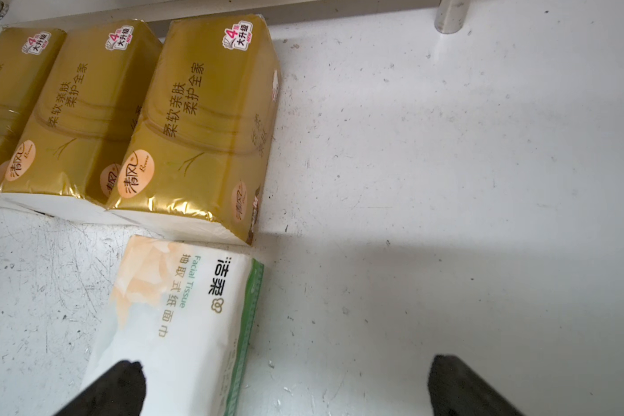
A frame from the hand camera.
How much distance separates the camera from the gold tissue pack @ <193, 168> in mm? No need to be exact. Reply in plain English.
Relative to the camera, the gold tissue pack @ <193, 168> sits at a depth of 194 mm.
